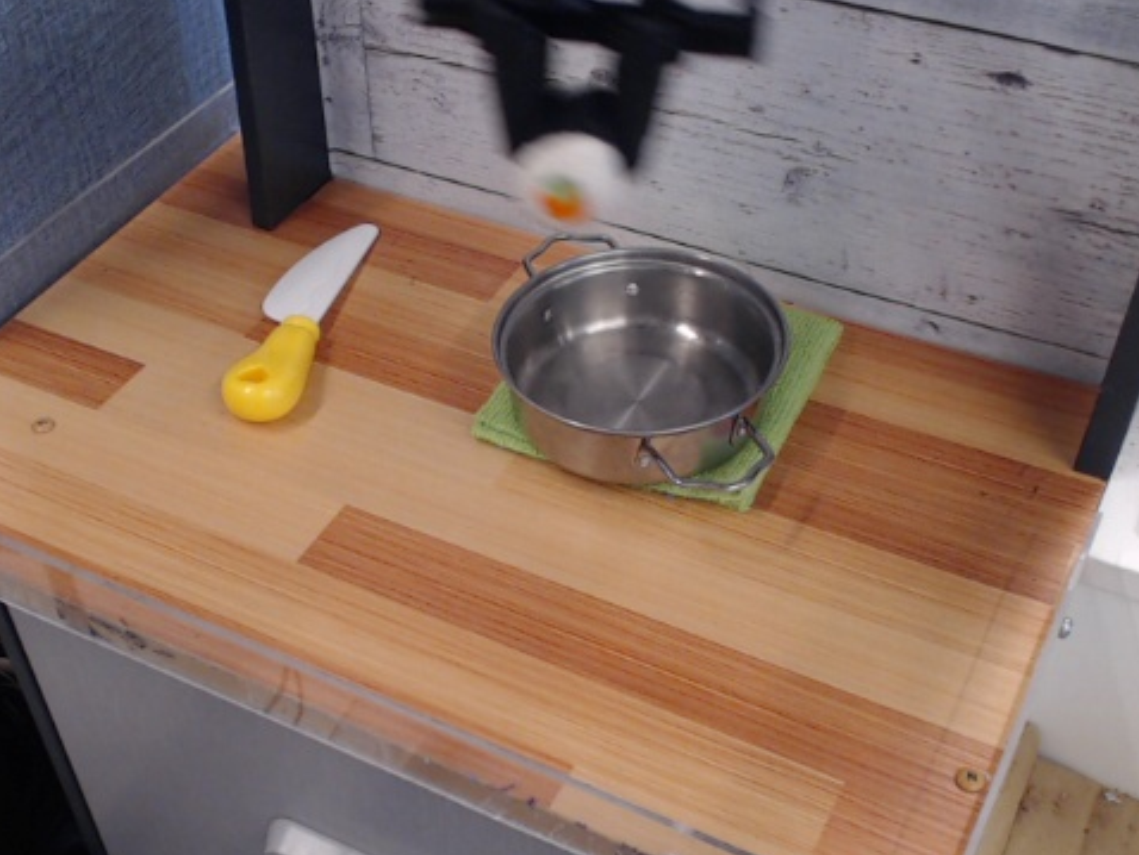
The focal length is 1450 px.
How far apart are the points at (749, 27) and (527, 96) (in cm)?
6.5
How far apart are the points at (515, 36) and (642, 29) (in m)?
0.036
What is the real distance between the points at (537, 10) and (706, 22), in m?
0.048
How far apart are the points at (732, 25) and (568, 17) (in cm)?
4.6
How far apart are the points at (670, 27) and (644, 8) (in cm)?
1.0
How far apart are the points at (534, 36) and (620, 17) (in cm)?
2.5
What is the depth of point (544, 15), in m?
0.411
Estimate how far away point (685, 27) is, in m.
0.403
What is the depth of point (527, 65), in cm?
41.2
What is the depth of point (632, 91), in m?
0.410
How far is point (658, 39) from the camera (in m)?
0.397
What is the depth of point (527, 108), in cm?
42.2
